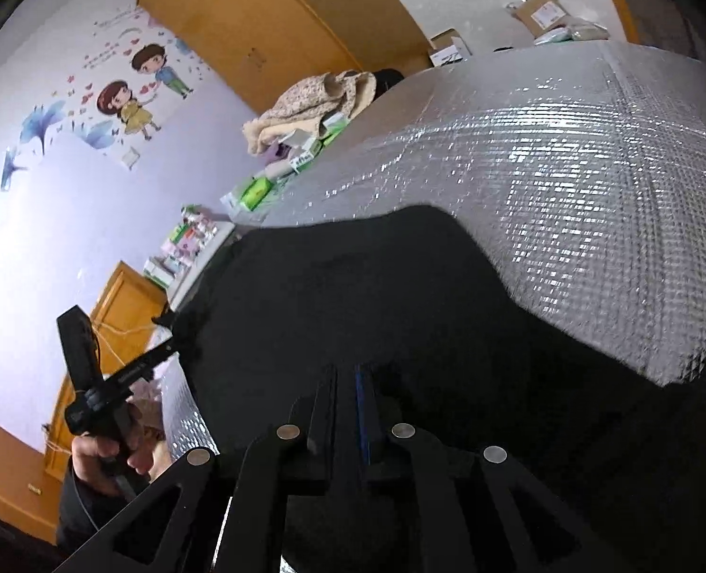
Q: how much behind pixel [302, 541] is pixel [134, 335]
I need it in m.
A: 0.96
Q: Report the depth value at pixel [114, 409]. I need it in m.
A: 0.18
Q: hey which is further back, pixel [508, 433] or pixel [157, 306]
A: pixel [157, 306]
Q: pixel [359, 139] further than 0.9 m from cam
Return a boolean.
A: false
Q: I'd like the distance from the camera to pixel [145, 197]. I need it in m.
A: 1.15
